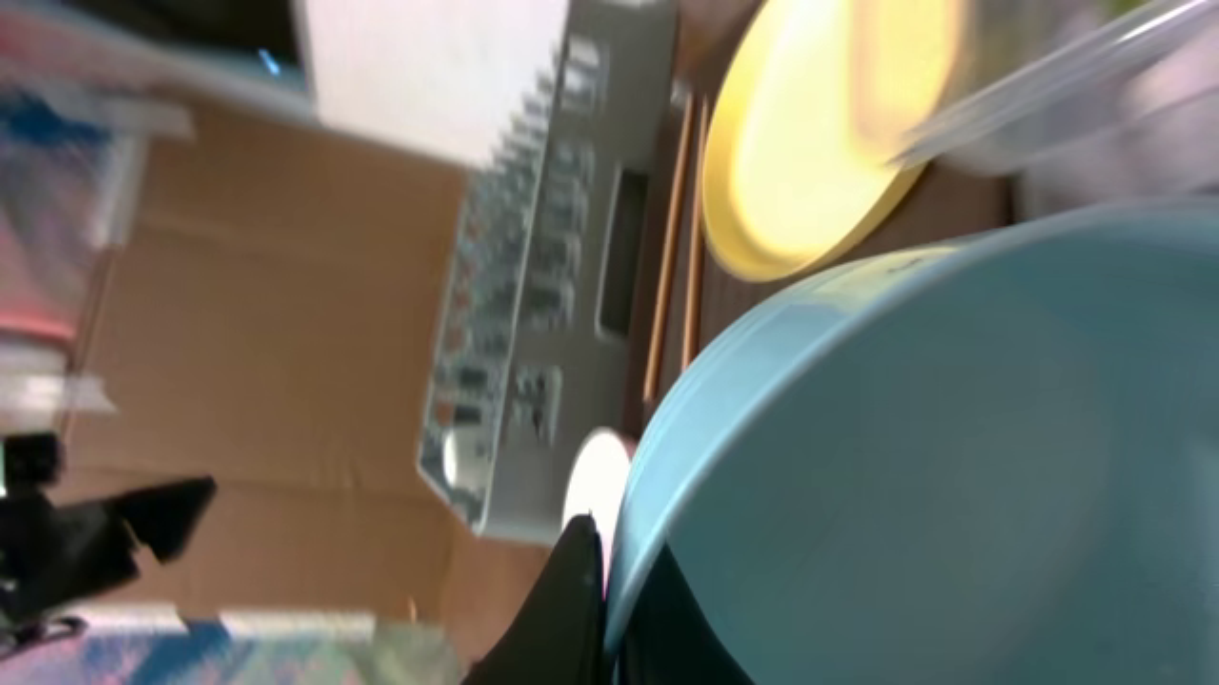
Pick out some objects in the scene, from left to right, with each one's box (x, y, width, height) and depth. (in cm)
- cardboard box: [53, 107, 412, 513]; 99.9 cm
- gray dish rack: [417, 0, 261, 544]; 48.5 cm
- wooden chopstick: [682, 97, 28, 274]; 41.6 cm
- yellow plate: [701, 0, 263, 282]; 33.3 cm
- clear plastic container: [851, 0, 368, 207]; 19.2 cm

